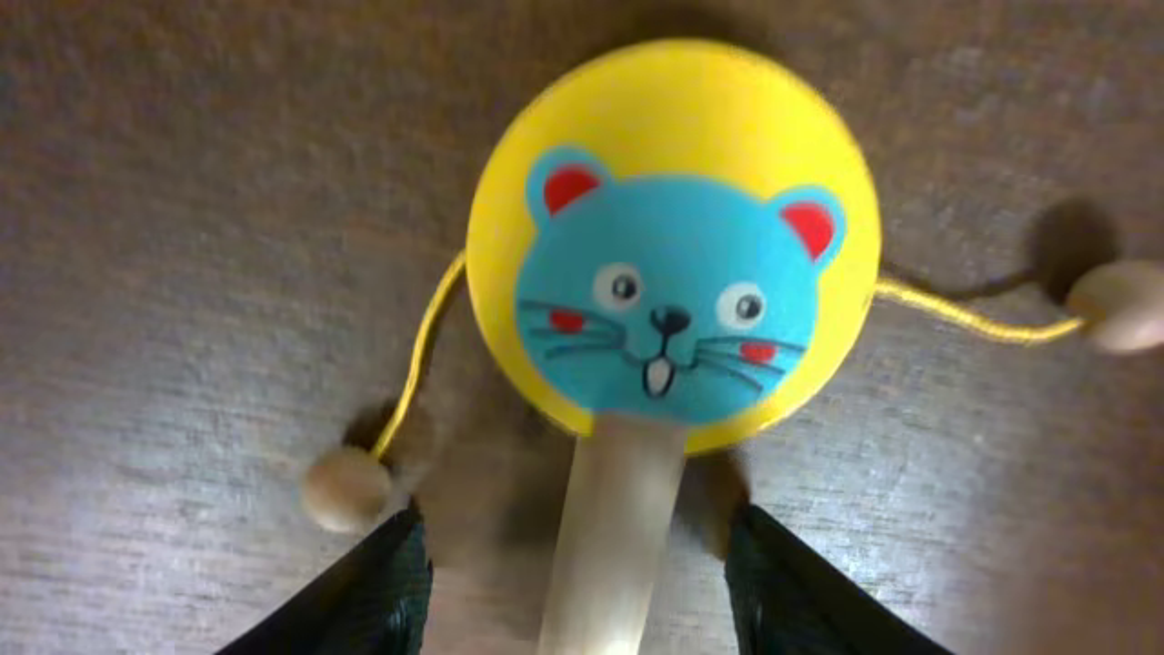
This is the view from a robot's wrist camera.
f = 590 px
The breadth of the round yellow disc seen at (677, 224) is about 5 cm.
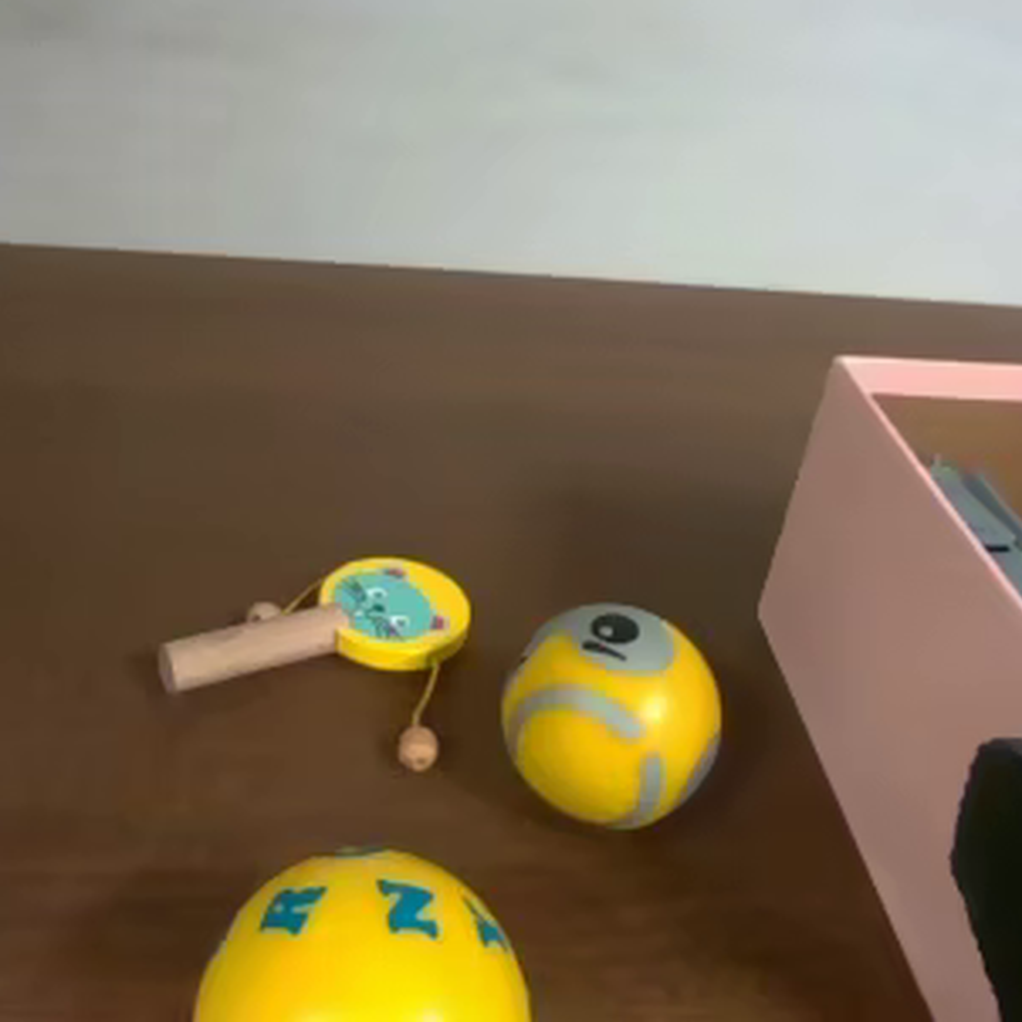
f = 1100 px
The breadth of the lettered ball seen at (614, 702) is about 5 cm.
